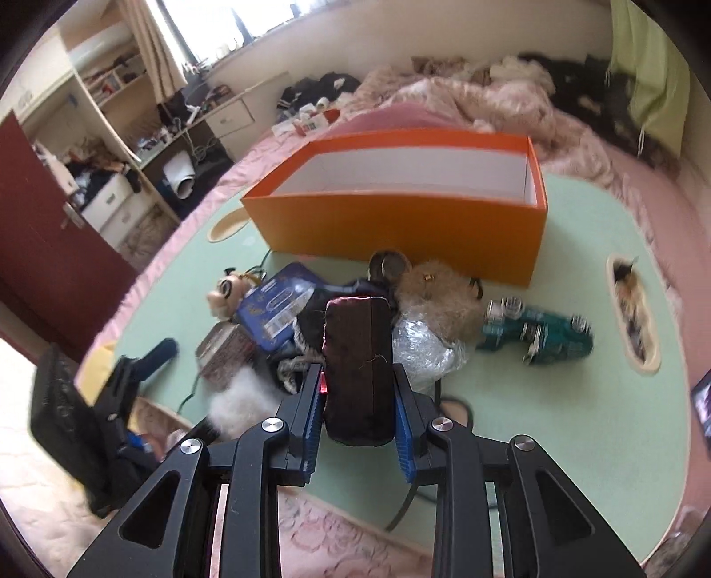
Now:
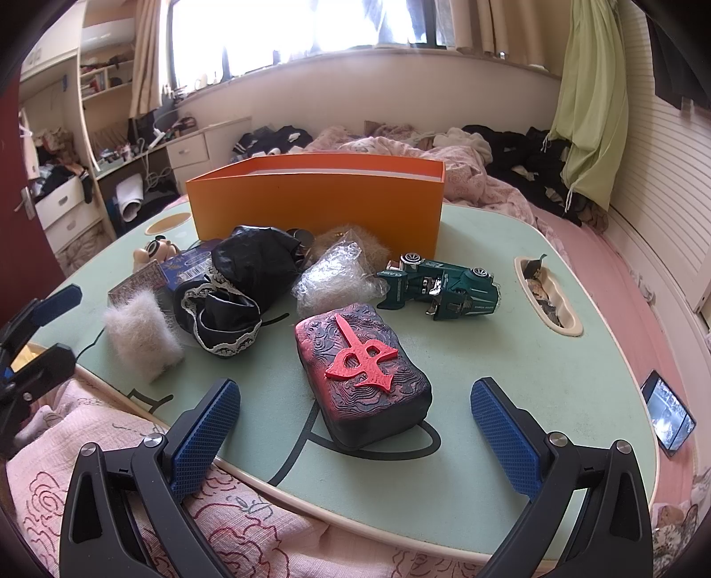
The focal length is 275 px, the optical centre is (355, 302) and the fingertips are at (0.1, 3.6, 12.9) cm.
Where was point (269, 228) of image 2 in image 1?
[362, 299]
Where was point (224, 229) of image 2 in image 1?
[295, 245]
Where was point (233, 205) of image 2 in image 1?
[300, 222]
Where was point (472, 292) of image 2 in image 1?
[568, 345]
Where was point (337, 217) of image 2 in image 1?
[420, 231]
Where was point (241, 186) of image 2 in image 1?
[304, 203]
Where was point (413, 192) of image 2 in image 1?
[509, 216]
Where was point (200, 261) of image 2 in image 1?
[282, 305]
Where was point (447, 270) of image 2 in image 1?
[548, 324]
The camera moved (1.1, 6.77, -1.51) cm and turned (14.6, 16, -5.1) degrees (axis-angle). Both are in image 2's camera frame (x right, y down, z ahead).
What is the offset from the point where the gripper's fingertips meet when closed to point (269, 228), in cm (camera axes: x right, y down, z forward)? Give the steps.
In image 1: (362, 299)
Lens distortion: small
Corrected for the turn = (362, 299) rotated by (-14.6, -16, 5.1) degrees = (279, 369)
Disparity in y = 369 - 228 = 141 px
Pixels from centre = 369 - 302 = 67 px
Depth = (focal length · move down - pixels from centre · move ahead) / disparity = (275 · 6.77 - 67 · (-1.51)) / 141 = (1861.75 - (-101.17)) / 141 = 1962.92 / 141 = 13.9 cm
Right of the camera ≈ -4.7 cm
Down from the camera ≈ -4.0 cm
Offset = (right, down, depth) - fingertips = (-4.7, -4.0, 13.9) - (0.1, 3.6, 12.9) = (-4.8, -7.6, 1.0) cm
Between the fingers? no
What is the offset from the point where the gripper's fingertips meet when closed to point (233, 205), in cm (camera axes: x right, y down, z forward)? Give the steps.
In image 1: (300, 222)
Lens distortion: too large to triangulate
Depth by eye ≈ 21.2 cm
Right of the camera ≈ -10.7 cm
Down from the camera ≈ -8.4 cm
Offset = (right, down, depth) - fingertips = (-10.7, -8.4, 21.2) - (0.1, 3.6, 12.9) = (-10.8, -12.0, 8.3) cm
Between the fingers? no
